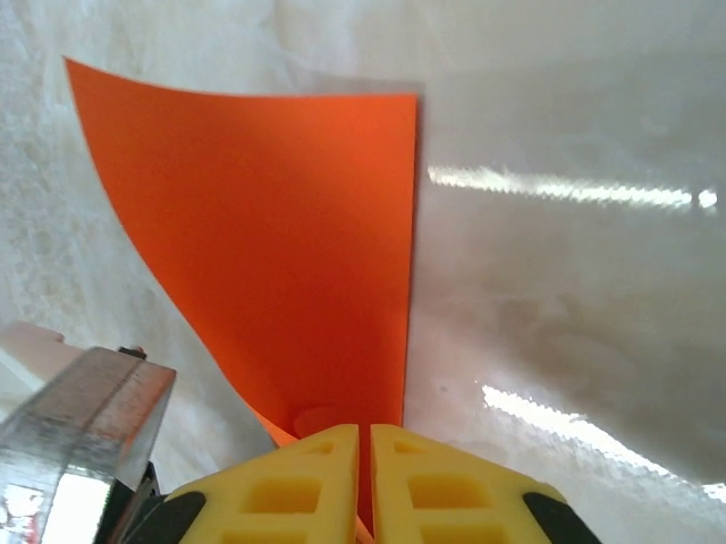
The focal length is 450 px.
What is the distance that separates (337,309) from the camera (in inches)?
5.37

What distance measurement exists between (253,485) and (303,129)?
0.097 metres

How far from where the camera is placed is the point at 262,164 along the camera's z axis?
138 millimetres

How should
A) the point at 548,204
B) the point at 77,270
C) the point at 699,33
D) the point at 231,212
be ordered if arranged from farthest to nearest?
the point at 77,270 → the point at 231,212 → the point at 548,204 → the point at 699,33

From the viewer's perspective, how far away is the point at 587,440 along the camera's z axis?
0.324 feet

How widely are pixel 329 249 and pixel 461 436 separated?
64 mm

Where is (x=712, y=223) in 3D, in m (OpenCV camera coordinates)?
(0.061, -0.009, 0.077)

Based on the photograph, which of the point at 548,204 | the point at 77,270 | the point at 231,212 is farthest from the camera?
the point at 77,270

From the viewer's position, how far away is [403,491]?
64 millimetres

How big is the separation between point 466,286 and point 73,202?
11.08 inches

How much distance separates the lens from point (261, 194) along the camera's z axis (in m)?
0.140

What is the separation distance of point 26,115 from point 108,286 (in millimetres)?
153

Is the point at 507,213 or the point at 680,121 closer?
the point at 680,121

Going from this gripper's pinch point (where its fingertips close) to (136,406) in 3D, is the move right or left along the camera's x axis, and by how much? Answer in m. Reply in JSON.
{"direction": "left", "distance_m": 0.054}

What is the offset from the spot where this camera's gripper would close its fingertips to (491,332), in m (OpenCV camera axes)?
(0.031, -0.022, 0.016)

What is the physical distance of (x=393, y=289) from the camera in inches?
4.92

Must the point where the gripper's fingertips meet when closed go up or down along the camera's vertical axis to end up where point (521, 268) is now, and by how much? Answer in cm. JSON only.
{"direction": "up", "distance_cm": 3.7}

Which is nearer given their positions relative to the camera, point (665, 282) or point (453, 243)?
point (665, 282)

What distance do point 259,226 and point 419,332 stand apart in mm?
61

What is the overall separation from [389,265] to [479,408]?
0.045 metres

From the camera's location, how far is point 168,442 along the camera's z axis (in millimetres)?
260

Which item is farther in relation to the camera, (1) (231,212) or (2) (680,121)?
(1) (231,212)

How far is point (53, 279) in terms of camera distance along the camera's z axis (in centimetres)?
35.3

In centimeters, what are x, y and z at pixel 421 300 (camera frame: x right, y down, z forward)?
(1.6, 0.7, 12.1)

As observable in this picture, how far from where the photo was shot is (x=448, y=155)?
10.7 cm

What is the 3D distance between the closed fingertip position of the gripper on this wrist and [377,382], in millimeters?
42

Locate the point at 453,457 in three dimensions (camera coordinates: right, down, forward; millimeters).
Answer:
(15, 30, 74)
